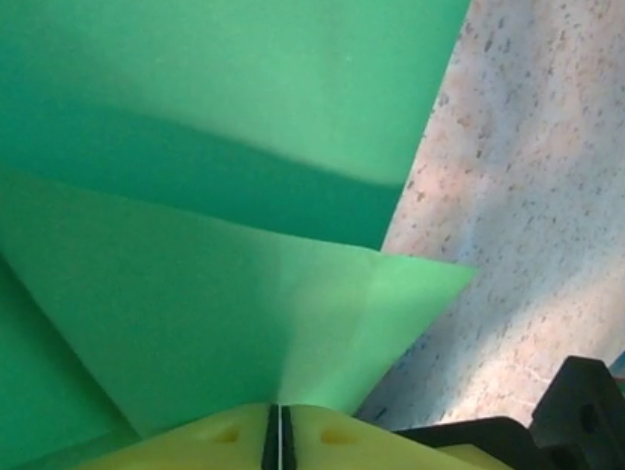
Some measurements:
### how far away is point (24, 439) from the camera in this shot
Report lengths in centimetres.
7.1 centimetres

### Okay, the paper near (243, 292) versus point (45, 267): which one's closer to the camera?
point (45, 267)

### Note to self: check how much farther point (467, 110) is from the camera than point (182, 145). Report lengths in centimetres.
6.0 centimetres

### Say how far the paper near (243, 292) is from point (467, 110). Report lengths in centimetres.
7.4 centimetres

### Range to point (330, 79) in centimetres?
9.0 centimetres

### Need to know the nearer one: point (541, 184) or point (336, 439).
point (336, 439)

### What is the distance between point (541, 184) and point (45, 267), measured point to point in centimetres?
16.4 centimetres

